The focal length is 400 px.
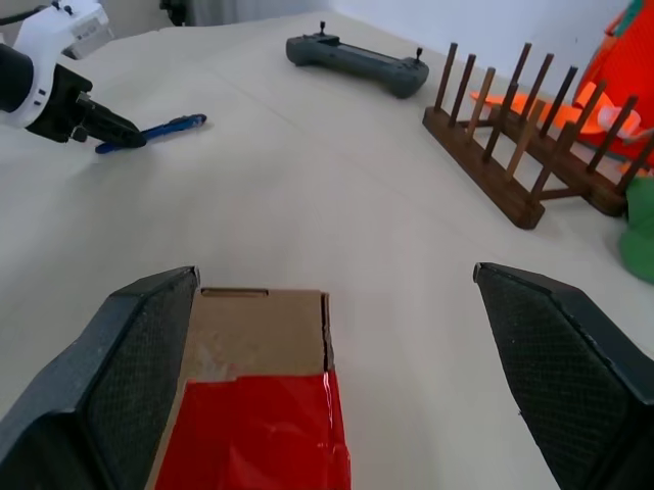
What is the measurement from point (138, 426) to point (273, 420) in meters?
0.101

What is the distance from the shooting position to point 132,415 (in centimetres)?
6.5

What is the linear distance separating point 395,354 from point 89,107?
32.6 cm

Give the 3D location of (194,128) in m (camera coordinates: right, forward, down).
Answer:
(-0.141, 0.444, -0.128)

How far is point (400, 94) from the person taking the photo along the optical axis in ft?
1.772

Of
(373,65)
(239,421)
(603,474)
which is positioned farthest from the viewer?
(373,65)

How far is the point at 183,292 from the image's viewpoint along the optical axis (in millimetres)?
95

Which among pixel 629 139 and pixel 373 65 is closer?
pixel 629 139

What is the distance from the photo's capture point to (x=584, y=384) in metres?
0.064

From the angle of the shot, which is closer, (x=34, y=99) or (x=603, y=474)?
(x=603, y=474)

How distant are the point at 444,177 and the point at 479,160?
0.127 ft

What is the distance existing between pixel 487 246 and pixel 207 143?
0.968 feet

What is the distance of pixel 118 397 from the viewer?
6.1 cm

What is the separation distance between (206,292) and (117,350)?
15.2 centimetres

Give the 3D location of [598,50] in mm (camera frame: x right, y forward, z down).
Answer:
(313, 446, -217)

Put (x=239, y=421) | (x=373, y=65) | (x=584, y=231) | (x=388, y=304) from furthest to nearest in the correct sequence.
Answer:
1. (x=373, y=65)
2. (x=584, y=231)
3. (x=388, y=304)
4. (x=239, y=421)

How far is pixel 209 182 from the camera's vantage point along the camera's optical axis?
372 mm

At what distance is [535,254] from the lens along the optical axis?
0.334 metres

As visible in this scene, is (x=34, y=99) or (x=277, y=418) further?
(x=34, y=99)

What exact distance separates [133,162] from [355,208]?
0.721ft

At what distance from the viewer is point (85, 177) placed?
36.5 centimetres

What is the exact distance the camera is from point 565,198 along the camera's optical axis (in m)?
0.403

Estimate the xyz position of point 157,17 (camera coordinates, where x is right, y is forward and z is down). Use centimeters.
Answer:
(-41.9, 101.7, -57.8)
